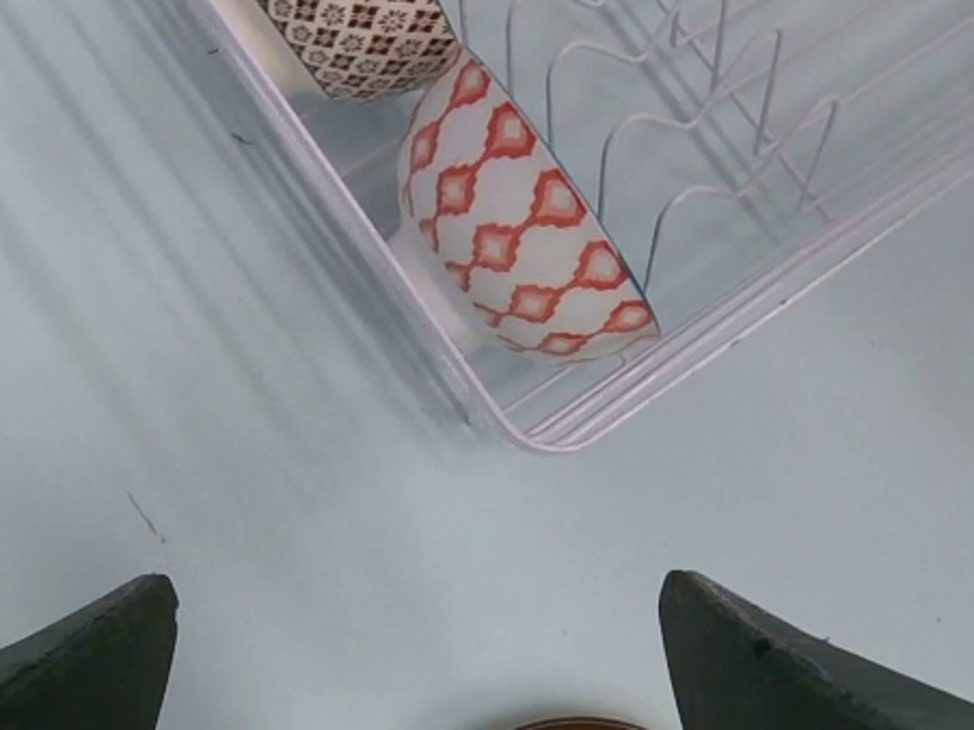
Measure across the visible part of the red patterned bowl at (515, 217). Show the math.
Actual span ≈ 9.1 cm
Edge pixels: (417, 111), (590, 356)
Span in the image = sqrt((590 - 417)^2 + (356 - 111)^2) = 300 px
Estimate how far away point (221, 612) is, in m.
0.343
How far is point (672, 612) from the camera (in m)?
0.143
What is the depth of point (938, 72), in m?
0.396
